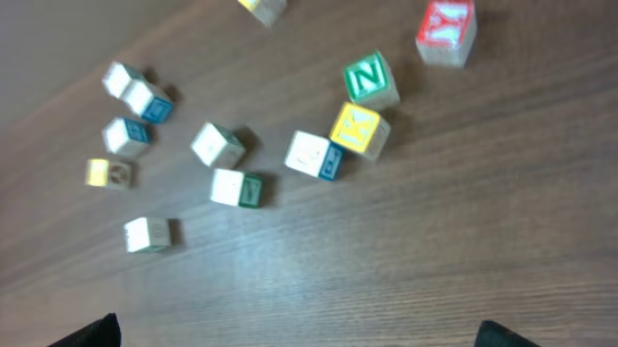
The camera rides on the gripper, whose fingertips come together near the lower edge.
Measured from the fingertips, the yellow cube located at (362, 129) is 19.8 cm away.
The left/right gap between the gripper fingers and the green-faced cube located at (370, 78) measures 5.2 cm to the right.
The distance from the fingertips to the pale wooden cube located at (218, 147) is 26.0 cm.
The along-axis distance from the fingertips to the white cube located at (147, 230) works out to 25.0 cm.
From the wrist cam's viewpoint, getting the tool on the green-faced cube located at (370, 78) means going up.
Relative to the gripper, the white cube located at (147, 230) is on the left.
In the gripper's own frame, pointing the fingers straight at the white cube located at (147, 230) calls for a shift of 15.1 cm to the left and 10.6 cm down.
